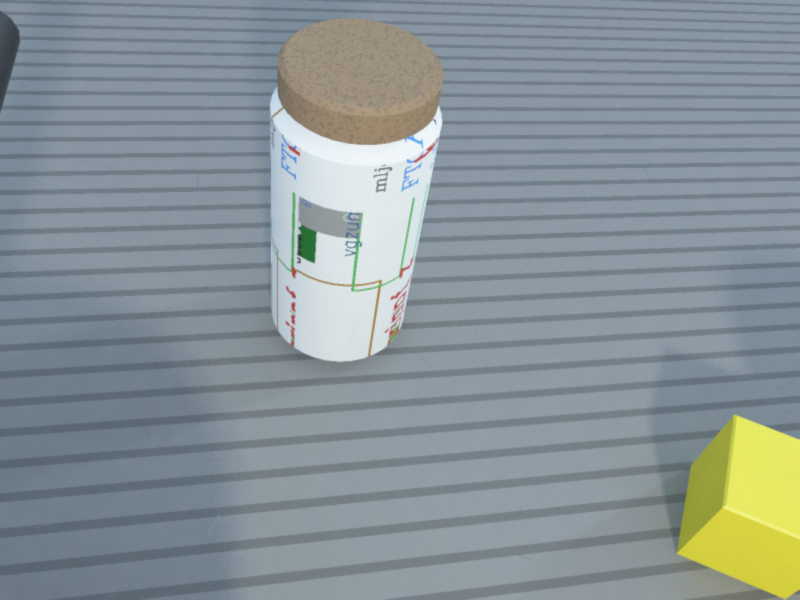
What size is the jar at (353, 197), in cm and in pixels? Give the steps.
Physical size ≈ 14.0 cm
Edge pixels: (350, 360), (358, 19)
Size in pixels = √((358 − 350)² + (360 − 19)²) = 341 px
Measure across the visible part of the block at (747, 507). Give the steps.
Physical size ≈ 6.0 cm
Edge pixels: (736, 578), (761, 425)
Size in pixels = √((761 − 736)² + (578 − 425)²) = 155 px
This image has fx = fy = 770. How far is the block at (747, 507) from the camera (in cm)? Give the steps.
Depth = focal length × physical size / size in pixels = 770 × 6.0 / 155 = 29.8 cm
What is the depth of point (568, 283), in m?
0.39
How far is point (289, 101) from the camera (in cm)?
25.1
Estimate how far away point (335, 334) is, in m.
0.32
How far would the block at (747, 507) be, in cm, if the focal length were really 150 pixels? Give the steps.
Depth = focal length × physical size / size in pixels = 150 × 6.0 / 155 = 5.8 cm
